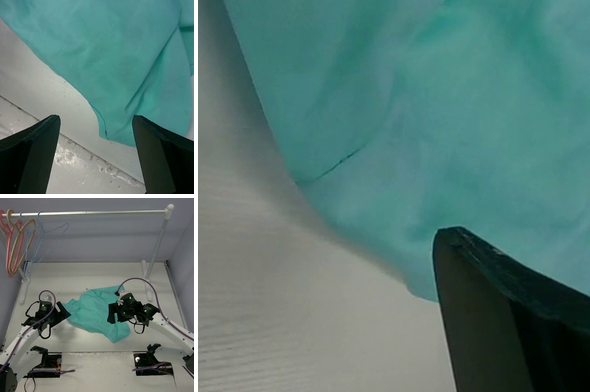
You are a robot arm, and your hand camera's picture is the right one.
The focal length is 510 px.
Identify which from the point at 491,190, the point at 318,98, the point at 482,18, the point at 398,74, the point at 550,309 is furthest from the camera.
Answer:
the point at 491,190

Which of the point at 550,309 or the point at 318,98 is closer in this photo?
the point at 550,309

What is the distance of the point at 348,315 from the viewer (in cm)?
27.1

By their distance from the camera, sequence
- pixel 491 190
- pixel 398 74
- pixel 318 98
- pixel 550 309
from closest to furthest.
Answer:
pixel 550 309 < pixel 318 98 < pixel 398 74 < pixel 491 190

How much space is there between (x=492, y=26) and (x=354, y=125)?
0.309 feet

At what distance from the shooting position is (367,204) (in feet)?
0.711

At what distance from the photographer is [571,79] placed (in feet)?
0.949

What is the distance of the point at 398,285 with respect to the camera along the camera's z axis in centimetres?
28.8

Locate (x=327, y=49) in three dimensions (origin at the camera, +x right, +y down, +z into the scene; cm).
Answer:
(-2.5, -5.4, 18.3)

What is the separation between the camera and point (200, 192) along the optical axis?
0.196 m

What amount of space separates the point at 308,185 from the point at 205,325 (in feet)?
0.267

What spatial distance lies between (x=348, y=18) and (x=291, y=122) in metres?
0.044

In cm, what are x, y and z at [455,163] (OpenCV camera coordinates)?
(2.8, -1.6, 24.1)

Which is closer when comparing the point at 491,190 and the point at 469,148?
the point at 469,148

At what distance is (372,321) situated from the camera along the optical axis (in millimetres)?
285

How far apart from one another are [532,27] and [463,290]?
18.2 cm

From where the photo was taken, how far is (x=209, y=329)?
0.219m

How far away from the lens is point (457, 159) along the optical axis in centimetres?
24.1

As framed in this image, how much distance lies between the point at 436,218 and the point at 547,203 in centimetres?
10.1

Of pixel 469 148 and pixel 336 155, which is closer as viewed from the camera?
pixel 336 155

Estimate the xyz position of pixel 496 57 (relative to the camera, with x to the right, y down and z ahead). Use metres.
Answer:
(0.049, -0.067, 0.248)

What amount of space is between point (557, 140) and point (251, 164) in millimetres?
181

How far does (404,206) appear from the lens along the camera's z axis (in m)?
0.223
